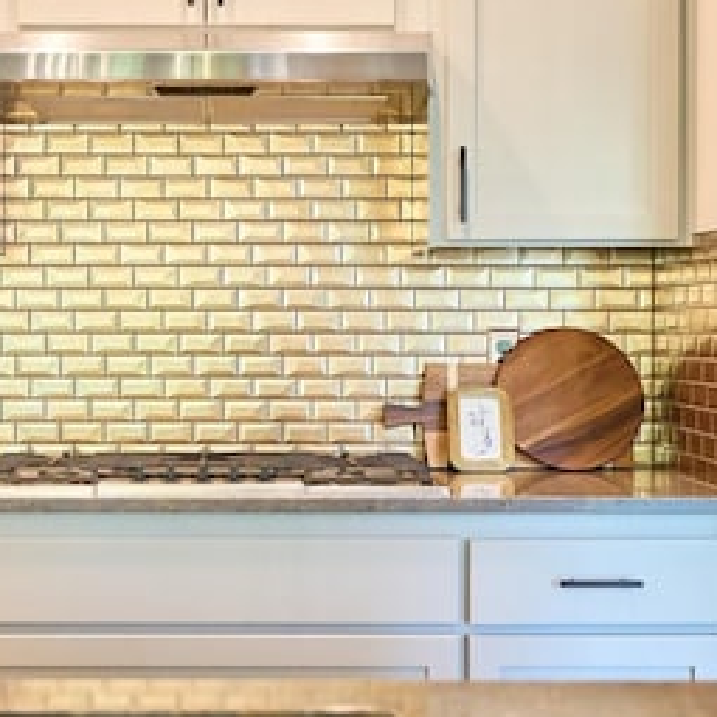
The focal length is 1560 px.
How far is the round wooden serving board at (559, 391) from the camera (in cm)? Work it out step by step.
Opposite edges: (492, 384), (642, 384)
Physical size ≈ 31.3 cm
Apparent size = 642 - 492 = 150 px
Depth = focal length * physical size / apparent size = 1560 * 31.3 / 150 = 325.5 cm
